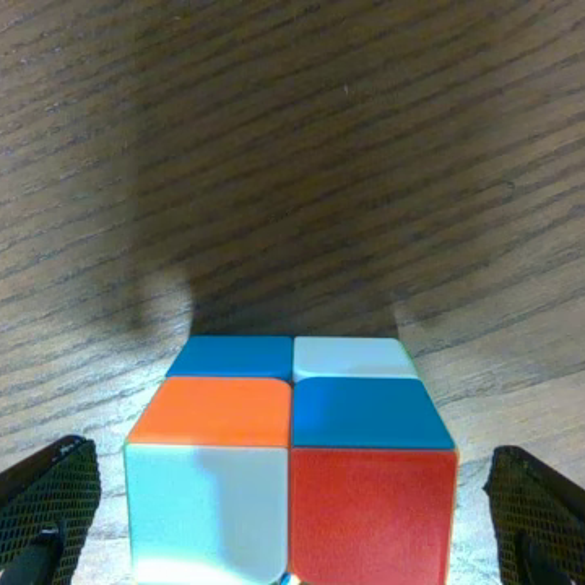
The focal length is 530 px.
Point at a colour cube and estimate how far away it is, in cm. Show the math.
Pixel: (291, 481)
Edges: (125, 460), (457, 460)
Apparent size = 457 - 125 = 332 px
True size ≈ 4.7 cm
Depth = focal length · true size / apparent size = 530 · 4.7 / 332 = 7.5 cm
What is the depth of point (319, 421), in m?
0.081
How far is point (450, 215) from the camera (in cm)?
11.7
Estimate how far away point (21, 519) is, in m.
0.072
